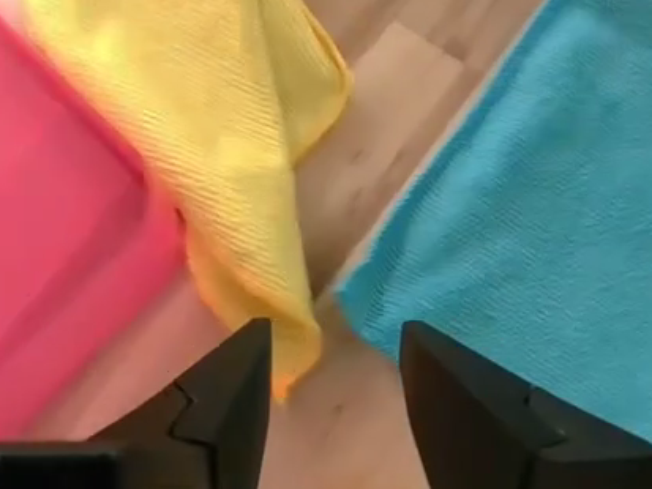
* **the surface at (340, 355) z-depth:** 19.3 cm
* **the surface at (466, 363) z distance from camera:** 8.4 cm
* **the surface at (206, 259) or the surface at (97, 73) farther away:** The surface at (206, 259)
* **the surface at (280, 442) depth:** 18.9 cm
